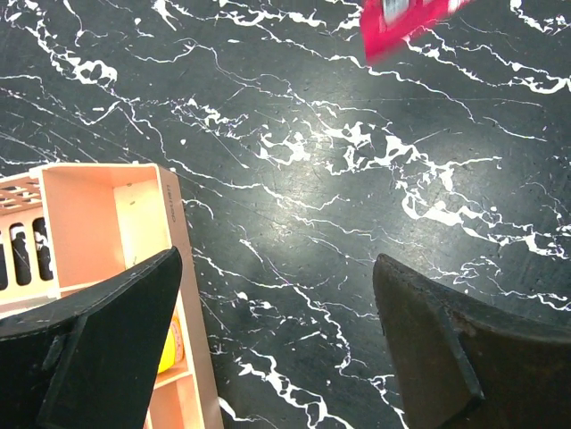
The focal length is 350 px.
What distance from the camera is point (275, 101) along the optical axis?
309mm

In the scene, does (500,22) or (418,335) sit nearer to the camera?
(418,335)

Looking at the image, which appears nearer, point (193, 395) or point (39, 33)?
point (193, 395)

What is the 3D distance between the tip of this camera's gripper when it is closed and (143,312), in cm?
5.8

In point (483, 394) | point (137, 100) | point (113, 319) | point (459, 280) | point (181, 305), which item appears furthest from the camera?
point (137, 100)

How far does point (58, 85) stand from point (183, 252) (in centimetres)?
20.6

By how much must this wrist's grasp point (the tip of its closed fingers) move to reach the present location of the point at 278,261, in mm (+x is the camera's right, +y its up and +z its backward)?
(2, -19, -151)

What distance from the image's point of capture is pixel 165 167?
315mm

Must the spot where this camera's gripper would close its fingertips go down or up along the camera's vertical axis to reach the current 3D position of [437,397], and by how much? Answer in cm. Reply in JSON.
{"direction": "down", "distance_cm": 2.7}

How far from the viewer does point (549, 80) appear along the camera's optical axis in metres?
0.290

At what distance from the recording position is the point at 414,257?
291mm

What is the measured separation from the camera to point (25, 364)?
60 millimetres

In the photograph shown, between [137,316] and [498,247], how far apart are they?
0.287 meters

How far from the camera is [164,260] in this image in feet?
0.430

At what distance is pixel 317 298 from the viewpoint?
29.6 cm

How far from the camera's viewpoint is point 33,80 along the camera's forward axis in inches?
13.05

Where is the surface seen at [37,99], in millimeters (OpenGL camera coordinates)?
(-230, 112, -330)

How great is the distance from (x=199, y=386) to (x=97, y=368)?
0.664ft

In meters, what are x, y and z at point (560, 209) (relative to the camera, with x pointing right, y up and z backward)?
(0.231, 0.006, -0.283)

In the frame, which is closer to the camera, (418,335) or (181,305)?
(418,335)

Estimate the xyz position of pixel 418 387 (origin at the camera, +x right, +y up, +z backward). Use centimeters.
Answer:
(4.0, -4.9, -9.9)

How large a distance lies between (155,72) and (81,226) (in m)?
0.157

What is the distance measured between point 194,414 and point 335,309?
14.6 cm

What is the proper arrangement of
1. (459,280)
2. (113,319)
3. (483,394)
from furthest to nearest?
(459,280) → (113,319) → (483,394)

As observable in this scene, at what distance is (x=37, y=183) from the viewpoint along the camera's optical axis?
25.4cm

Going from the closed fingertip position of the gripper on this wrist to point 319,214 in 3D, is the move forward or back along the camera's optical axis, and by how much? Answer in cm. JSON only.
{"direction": "forward", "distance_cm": 15.1}

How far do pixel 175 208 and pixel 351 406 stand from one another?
0.721ft
